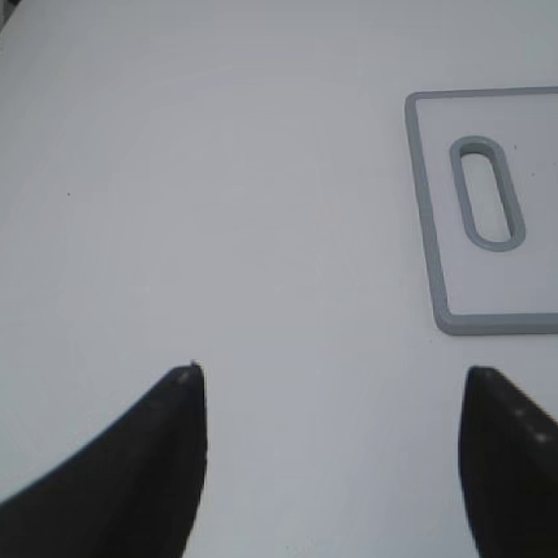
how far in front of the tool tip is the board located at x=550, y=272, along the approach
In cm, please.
27.6

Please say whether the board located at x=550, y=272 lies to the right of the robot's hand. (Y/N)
Y

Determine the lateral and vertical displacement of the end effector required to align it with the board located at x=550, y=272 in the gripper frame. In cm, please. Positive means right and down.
14.2, 8.6

